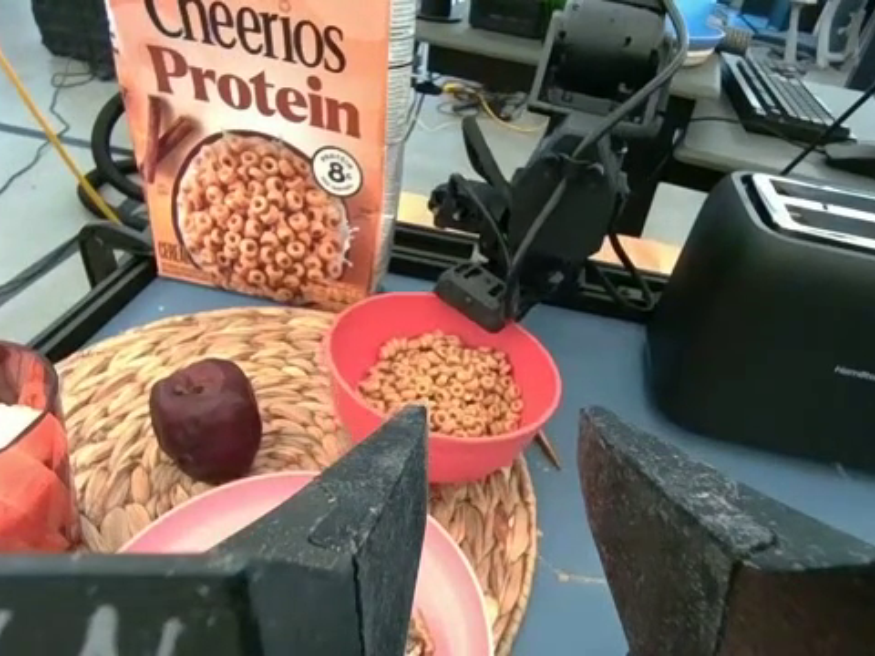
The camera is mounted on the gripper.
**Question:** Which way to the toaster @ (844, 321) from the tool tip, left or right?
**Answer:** Right, no doubt.

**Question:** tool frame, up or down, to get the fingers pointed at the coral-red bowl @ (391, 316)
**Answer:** Go down.

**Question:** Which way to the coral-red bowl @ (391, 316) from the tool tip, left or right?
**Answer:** Left, no doubt.

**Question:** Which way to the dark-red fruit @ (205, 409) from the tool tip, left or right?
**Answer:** Left, no doubt.

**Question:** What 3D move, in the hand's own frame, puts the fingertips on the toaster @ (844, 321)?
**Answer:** Measured from the fingertips in gripper coordinates, the toaster @ (844, 321) lies 23.5 cm right, 6.5 cm down and 25.8 cm forward.

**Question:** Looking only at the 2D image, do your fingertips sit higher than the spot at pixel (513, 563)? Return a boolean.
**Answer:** True.

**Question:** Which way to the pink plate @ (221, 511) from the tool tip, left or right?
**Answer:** Left, no doubt.

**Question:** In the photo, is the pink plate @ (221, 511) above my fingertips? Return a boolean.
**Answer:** False.

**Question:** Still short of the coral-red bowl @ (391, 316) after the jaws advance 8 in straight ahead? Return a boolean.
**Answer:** true

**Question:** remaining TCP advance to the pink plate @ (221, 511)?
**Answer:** About 17.6 cm.

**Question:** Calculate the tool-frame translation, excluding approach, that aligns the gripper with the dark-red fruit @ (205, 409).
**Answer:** The gripper should go 15.1 cm left and 9.5 cm down.

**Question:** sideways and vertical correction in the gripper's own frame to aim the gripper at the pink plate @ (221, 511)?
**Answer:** To center the pink plate @ (221, 511) on the tool axis, the gripper moves 14.3 cm left and 14.9 cm down.

